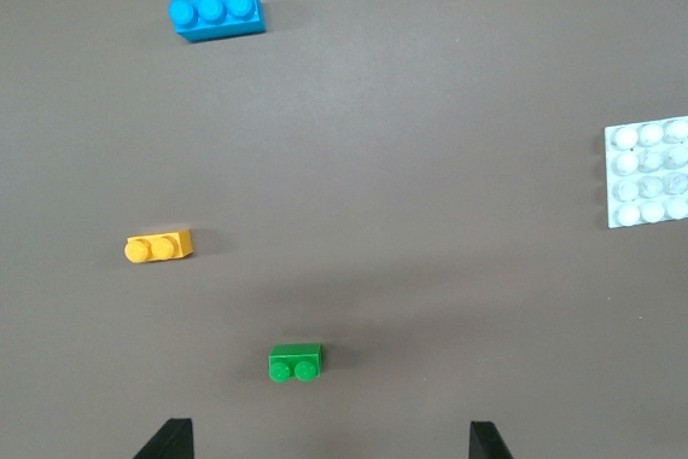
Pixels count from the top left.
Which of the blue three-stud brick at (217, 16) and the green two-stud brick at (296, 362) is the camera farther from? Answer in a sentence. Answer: The green two-stud brick is further away.
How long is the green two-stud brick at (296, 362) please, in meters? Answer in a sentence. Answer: I make the green two-stud brick at (296, 362) about 0.065 m.
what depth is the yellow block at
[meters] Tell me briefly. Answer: Roughly 0.540 m.
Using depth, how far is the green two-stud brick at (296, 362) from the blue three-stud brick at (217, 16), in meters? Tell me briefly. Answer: About 0.407 m.
